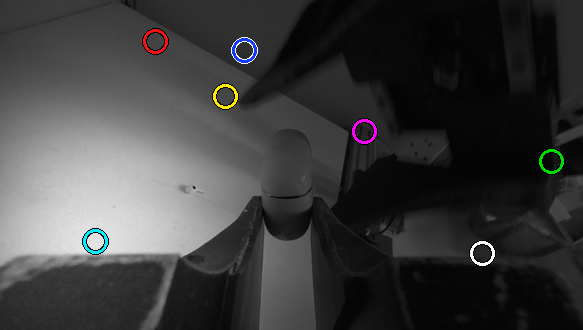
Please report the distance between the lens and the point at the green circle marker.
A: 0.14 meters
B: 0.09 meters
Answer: A
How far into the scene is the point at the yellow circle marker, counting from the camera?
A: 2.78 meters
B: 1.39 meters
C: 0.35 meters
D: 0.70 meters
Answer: D
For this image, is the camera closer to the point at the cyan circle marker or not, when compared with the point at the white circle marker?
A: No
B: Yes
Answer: B
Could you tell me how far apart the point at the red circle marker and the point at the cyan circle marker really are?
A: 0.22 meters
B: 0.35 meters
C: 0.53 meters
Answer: C
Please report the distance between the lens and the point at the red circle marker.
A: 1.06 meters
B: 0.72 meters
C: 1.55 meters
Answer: B
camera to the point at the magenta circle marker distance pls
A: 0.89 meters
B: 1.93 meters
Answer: A
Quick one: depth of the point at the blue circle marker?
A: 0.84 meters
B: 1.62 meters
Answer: A
